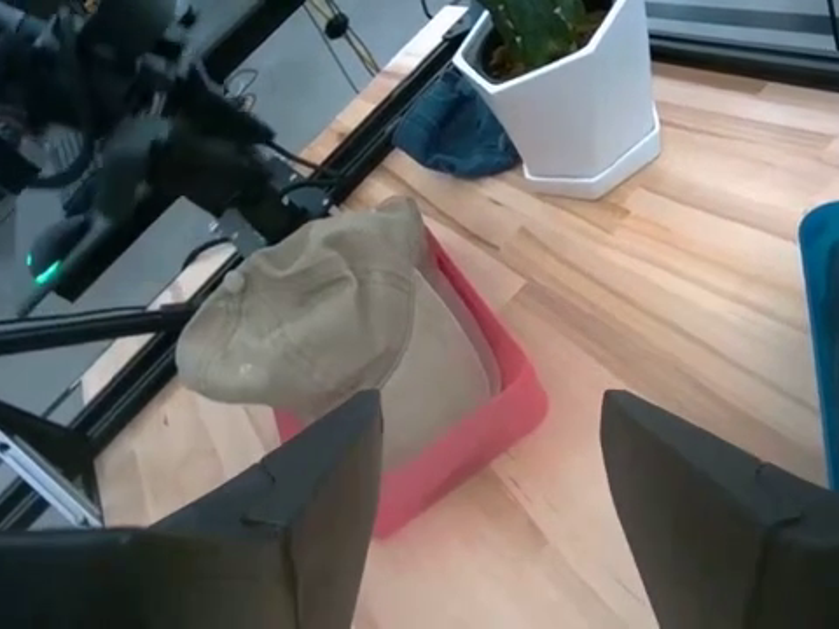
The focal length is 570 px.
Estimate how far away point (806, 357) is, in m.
0.34
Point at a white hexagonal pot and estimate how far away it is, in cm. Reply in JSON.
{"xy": [574, 110], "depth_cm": 41.6}
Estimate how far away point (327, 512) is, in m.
0.07
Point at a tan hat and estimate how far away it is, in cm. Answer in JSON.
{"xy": [332, 320], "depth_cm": 37.2}
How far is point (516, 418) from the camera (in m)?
0.38
